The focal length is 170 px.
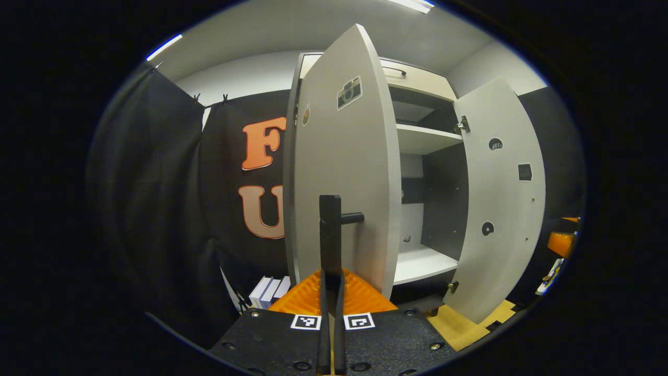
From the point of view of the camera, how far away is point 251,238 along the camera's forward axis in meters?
0.203

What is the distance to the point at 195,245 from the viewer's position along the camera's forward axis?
0.590 ft

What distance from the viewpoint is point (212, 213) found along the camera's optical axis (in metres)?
0.197

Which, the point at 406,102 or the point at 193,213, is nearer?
the point at 406,102

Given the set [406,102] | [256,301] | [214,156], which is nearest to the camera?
[256,301]

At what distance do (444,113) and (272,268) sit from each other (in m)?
0.310

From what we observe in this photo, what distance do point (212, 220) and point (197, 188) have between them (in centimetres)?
6.2

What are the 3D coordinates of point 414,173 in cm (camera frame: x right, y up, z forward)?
(10.2, 2.4, 19.2)

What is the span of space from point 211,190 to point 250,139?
0.338ft

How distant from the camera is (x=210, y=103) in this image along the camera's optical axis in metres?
0.213

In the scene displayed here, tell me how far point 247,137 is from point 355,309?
250mm

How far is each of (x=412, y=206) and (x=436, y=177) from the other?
0.051 m

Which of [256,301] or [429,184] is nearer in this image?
[256,301]

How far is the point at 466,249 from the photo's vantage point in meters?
0.107

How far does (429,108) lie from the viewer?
136 mm

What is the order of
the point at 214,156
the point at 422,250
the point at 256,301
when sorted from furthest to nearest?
the point at 214,156 > the point at 422,250 > the point at 256,301

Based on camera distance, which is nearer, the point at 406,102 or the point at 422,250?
the point at 406,102

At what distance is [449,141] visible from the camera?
11.9cm

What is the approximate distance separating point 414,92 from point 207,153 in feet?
0.935

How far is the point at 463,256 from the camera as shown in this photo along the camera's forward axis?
10.9 centimetres

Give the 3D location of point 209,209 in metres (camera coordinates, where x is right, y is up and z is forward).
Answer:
(-0.185, -0.032, 0.197)

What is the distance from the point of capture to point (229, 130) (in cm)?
20.6

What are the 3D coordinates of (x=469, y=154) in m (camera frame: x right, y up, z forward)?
(0.119, 0.035, 0.107)
